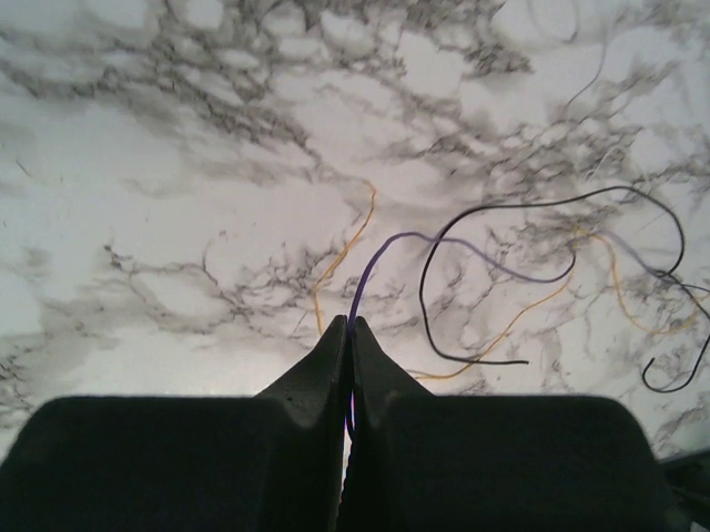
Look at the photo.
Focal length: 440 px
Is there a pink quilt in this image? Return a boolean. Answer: False
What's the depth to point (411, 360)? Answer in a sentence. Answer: Point (411, 360) lies at roughly 13.3 inches from the camera.
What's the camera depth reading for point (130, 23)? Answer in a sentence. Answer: Relative to the camera, point (130, 23) sits at a depth of 9.1 inches.
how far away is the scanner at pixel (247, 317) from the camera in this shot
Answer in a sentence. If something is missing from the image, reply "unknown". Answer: unknown
